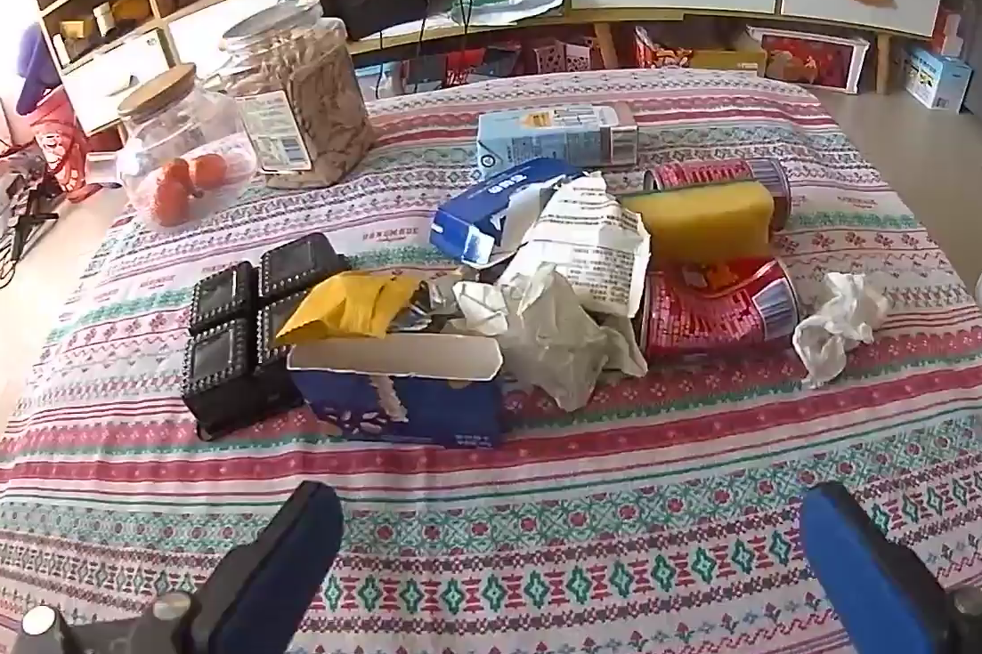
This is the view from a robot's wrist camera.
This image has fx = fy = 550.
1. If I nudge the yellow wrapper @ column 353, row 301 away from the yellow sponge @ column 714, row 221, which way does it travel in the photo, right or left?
left
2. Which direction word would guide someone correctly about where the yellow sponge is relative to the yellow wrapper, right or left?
right
